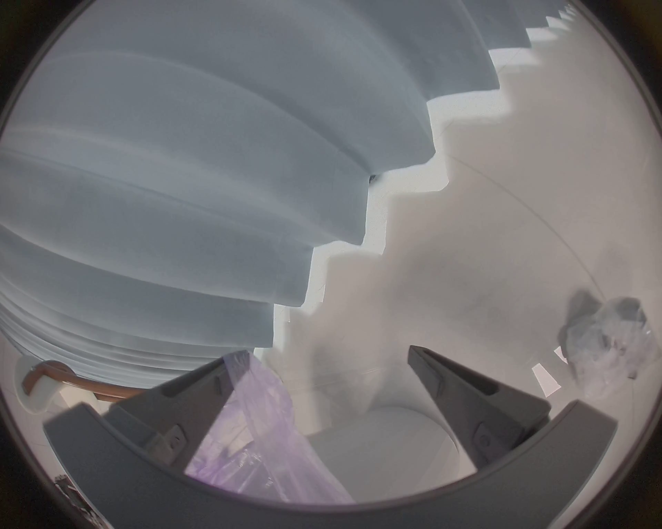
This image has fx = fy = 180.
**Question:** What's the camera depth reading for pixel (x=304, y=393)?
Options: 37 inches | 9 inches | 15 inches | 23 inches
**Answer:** 15 inches

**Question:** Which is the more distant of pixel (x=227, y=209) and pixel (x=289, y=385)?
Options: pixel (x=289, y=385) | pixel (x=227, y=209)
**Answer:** pixel (x=289, y=385)

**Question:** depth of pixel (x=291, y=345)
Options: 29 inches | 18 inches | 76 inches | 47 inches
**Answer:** 18 inches

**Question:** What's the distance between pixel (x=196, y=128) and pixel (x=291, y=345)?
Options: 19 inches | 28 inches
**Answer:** 19 inches

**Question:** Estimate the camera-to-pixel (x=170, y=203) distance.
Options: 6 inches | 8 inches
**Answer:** 8 inches

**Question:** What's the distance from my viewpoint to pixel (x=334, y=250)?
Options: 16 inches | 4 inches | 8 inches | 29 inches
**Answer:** 16 inches

